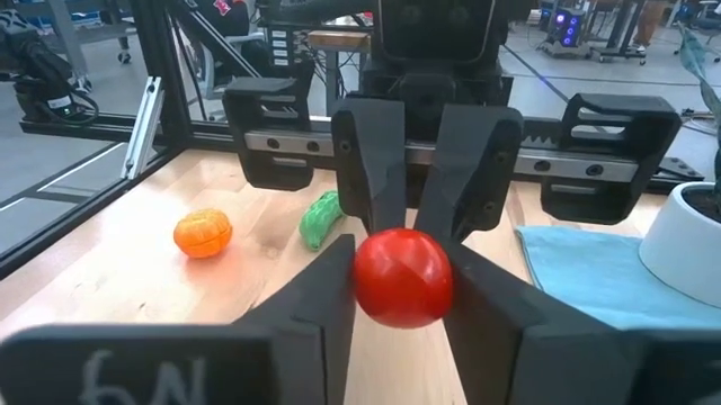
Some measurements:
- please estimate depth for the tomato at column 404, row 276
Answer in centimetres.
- Looks like 8.5 cm.
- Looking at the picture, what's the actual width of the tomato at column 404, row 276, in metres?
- Probably around 0.024 m.
